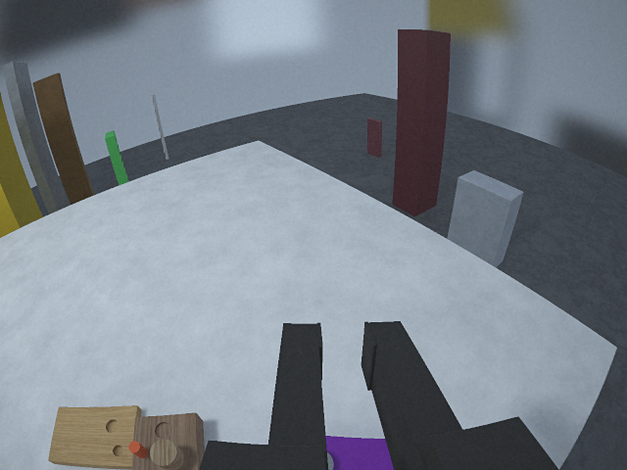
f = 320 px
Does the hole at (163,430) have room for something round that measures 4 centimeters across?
no

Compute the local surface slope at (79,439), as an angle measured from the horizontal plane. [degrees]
0

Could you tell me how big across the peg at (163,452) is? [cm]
3

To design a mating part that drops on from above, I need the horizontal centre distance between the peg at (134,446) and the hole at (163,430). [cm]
3

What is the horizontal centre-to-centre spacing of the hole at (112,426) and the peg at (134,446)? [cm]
6

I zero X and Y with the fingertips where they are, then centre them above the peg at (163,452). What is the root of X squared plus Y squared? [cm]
16

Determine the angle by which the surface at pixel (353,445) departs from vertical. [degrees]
90

